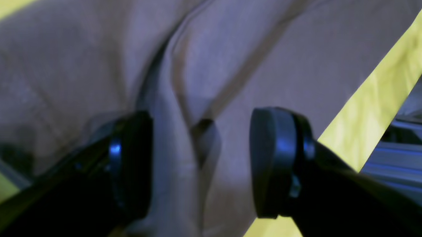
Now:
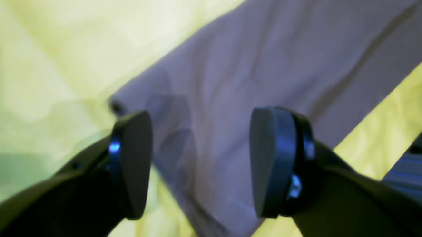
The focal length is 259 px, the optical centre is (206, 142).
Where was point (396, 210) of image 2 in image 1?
on the gripper
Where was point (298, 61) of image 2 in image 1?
[268, 31]
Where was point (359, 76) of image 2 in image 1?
[338, 54]
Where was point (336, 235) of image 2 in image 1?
on the gripper
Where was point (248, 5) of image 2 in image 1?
out of view
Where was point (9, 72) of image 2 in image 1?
out of view
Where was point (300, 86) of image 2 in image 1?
[271, 65]
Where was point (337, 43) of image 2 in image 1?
[314, 10]
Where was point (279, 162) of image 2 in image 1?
on the gripper
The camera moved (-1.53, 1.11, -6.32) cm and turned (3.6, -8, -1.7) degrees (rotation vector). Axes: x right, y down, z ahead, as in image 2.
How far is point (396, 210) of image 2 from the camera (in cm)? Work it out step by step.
Match in image 1: it moves with the camera, so can't triangulate
Depth by eye ≈ 5.8 cm
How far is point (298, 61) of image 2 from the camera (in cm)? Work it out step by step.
Match in image 1: (268, 31)
Lens distortion: small
With the camera's turn undone = (268, 31) rotated by (-3.6, 8, 1.7) degrees = (309, 48)
Disparity in y = 48 − 61 = -13 px
Pixels from centre = 48 − 142 = -94 px
Depth = (focal length × move down − pixels from centre × move ahead) / disparity = (259 × 1.11 − (-94) × (-6.32)) / (-13) = (287.49 − 594.08) / (-13) = -306.59 / (-13) = 23.6 cm
